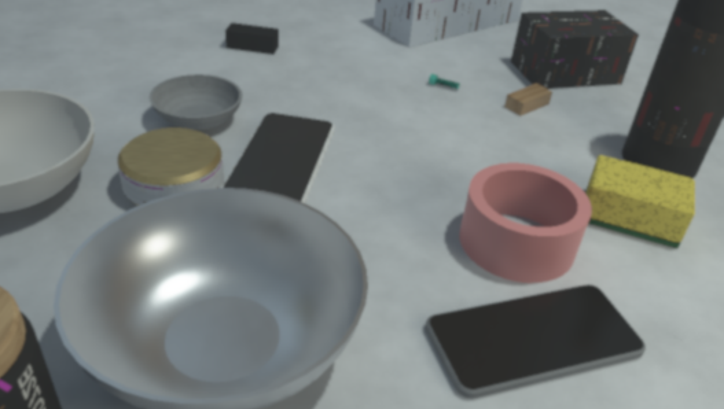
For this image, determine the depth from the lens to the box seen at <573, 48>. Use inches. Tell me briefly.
Close to 29.9 inches.
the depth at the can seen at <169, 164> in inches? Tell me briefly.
It's about 21.6 inches away.
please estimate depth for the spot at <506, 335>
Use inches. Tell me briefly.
Estimated at 18.1 inches.
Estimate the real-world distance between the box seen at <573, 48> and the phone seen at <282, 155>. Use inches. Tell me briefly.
They're about 14.6 inches apart.
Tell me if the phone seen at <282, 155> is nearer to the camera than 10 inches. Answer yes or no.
no
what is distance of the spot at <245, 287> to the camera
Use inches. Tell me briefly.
Roughly 19.0 inches from the viewpoint.
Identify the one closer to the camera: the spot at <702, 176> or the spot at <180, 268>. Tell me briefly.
Going with the spot at <180, 268>.
